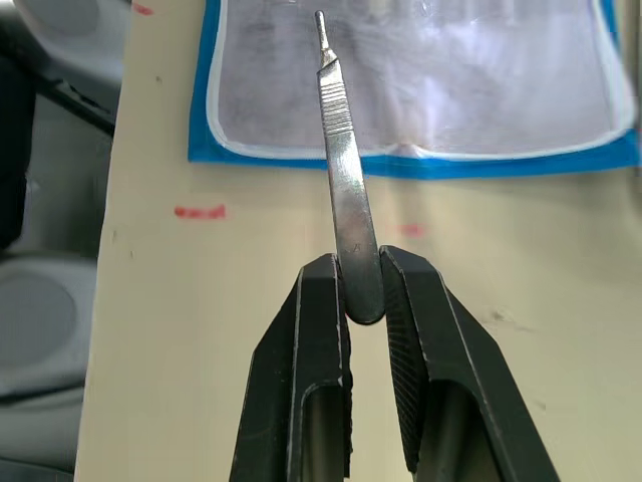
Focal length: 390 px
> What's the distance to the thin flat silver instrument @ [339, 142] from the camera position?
approximately 4.3 inches
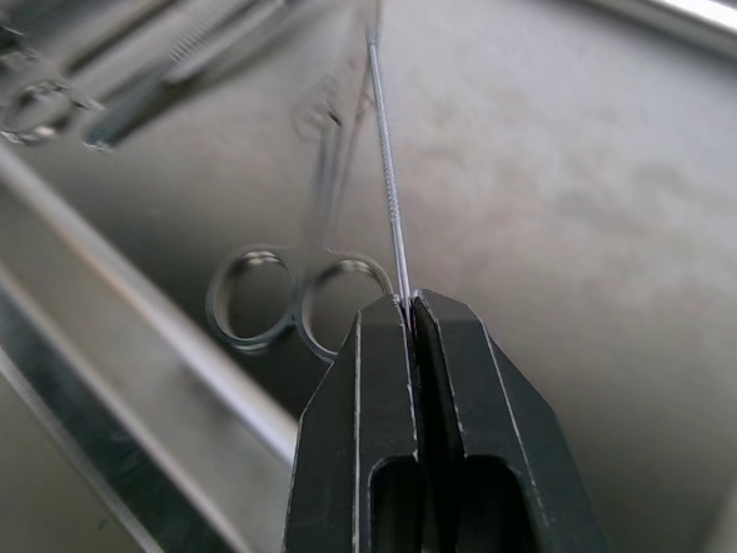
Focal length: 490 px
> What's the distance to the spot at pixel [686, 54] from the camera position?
approximately 6.0 inches
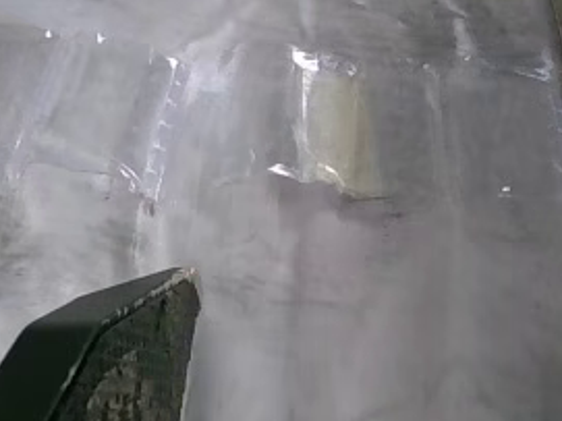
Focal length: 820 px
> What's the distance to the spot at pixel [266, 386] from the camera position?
approximately 3.7 inches
